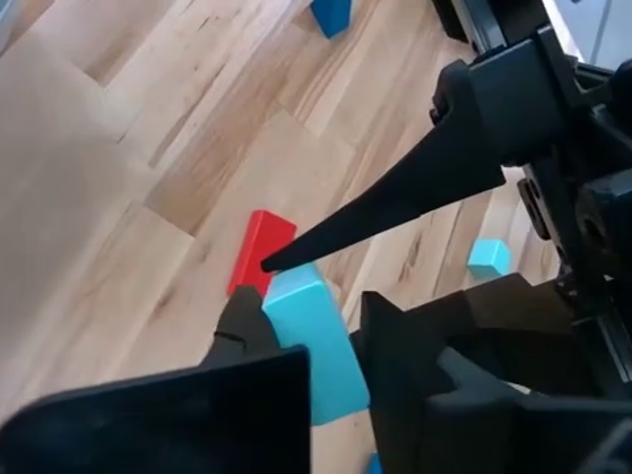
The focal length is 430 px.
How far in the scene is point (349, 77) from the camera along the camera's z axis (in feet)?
1.095

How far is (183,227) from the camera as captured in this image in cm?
25.5

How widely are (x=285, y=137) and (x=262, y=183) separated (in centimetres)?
3.8

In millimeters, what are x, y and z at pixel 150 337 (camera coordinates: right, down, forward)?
(-95, 58, 243)

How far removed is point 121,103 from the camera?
236 mm

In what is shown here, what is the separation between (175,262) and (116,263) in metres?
0.033

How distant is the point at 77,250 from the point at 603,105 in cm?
23.5

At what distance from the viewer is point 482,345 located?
0.503ft

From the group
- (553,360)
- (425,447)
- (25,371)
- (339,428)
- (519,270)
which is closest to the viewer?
(425,447)

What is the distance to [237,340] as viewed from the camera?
7.3 cm

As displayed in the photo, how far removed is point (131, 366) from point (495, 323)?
0.629ft

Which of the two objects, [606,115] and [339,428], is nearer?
[606,115]

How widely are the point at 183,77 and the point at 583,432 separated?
0.880 feet

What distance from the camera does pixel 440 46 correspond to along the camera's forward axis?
1.317 feet

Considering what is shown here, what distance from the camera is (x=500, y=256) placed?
0.424 metres

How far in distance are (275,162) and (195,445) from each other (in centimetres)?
26.2

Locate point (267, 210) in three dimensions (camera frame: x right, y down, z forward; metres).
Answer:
(-0.032, -0.018, 0.289)

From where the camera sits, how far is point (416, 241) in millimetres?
376

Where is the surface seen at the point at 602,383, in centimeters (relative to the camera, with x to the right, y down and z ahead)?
(9.2, 4.7, 13.5)

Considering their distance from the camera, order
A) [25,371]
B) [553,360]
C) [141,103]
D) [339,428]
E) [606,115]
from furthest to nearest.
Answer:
[339,428]
[141,103]
[25,371]
[553,360]
[606,115]

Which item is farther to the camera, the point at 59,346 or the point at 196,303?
the point at 196,303

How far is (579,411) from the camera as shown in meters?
0.037

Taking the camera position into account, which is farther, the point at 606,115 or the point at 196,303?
the point at 196,303
